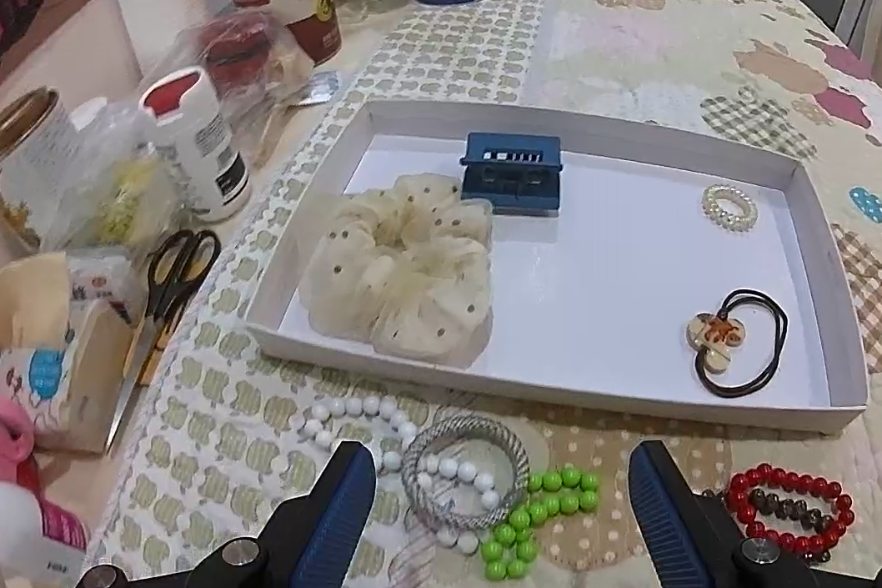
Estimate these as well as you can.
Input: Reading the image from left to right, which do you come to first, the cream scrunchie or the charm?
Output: the cream scrunchie
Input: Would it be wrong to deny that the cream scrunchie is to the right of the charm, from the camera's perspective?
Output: no
